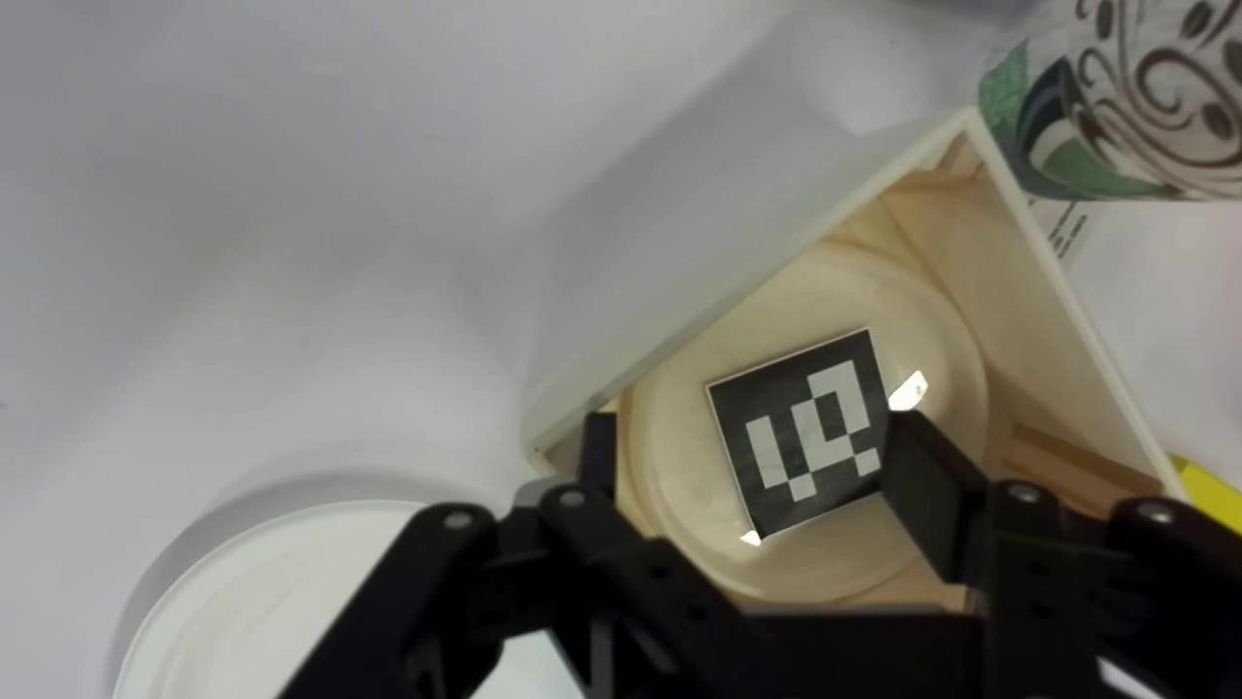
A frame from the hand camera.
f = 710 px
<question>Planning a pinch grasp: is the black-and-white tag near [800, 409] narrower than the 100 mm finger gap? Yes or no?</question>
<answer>yes</answer>
